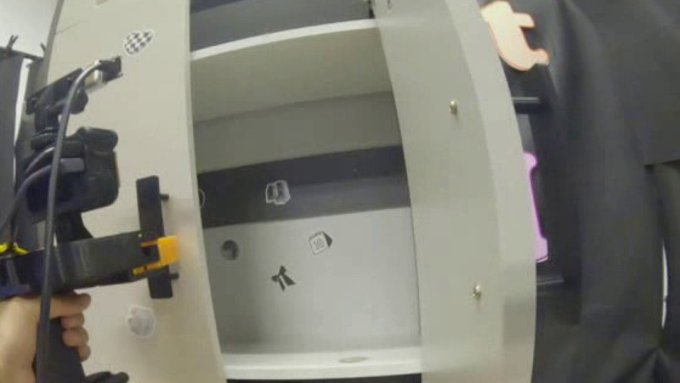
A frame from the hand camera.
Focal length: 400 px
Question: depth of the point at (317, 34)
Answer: roughly 40.7 cm

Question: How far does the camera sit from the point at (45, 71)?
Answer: roughly 43.6 cm

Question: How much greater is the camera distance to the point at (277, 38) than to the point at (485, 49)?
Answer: roughly 27.7 cm

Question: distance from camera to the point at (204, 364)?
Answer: roughly 37.5 cm

